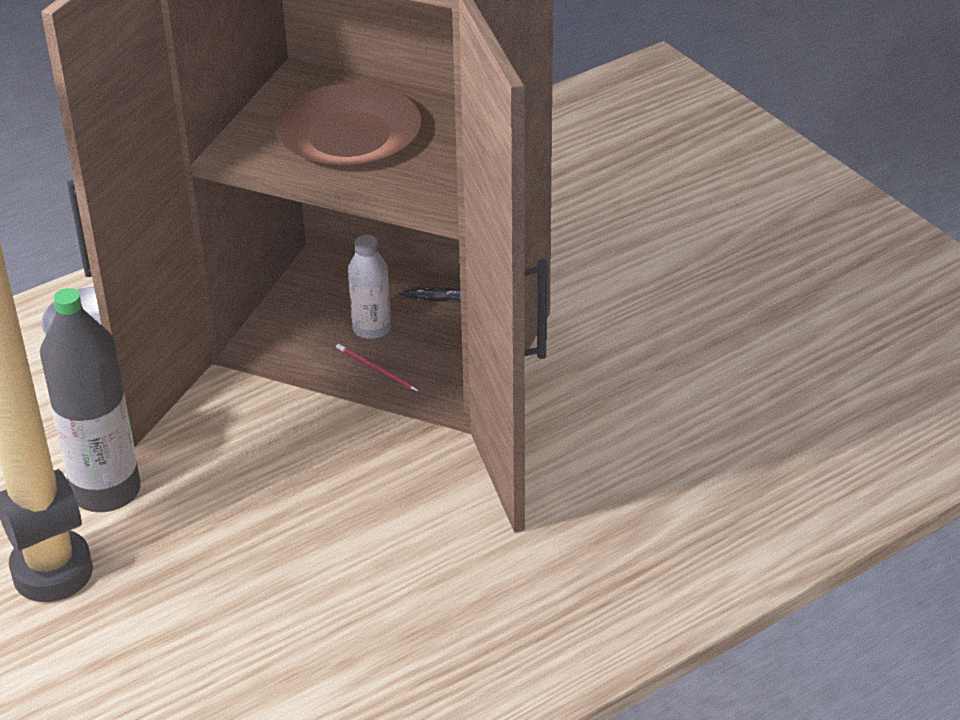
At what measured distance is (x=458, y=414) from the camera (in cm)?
246.0

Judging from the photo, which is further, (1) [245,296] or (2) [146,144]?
(1) [245,296]

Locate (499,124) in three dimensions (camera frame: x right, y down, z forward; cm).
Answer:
(2.0, -24.5, 197.4)

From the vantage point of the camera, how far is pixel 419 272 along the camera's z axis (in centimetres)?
268.7

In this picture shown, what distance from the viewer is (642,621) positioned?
2208mm

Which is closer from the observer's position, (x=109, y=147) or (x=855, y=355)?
(x=109, y=147)

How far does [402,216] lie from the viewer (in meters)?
2.27

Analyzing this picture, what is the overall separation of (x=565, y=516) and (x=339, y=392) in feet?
1.20

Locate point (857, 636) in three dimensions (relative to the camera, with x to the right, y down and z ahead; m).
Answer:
(0.635, 0.465, 3.187)

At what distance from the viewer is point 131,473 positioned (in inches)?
92.59

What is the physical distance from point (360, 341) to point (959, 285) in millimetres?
848

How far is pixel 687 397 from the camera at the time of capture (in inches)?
98.51

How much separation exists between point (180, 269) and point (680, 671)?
81.1 centimetres

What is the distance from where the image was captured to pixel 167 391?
2477mm

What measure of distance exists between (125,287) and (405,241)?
0.48 m

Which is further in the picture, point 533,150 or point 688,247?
point 688,247

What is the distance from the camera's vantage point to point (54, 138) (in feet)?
14.30

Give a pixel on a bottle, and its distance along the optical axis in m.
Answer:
[369,290], 2.524 m
